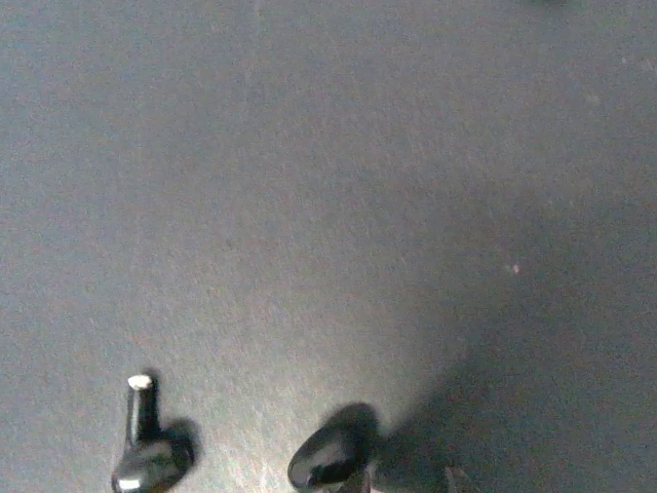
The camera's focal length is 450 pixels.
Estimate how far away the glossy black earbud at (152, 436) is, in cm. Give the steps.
Physical size ≈ 1.7 cm
Edge pixels: (126, 432), (190, 443)
Apparent size = sqrt((190 - 126)^2 + (443 - 432)^2) = 65 px
Distance = focal length * physical size / apparent size = 450 * 1.7 / 65 = 11.8 cm
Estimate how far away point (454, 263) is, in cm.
11.3
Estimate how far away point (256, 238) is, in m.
0.123
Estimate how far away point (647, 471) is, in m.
0.102
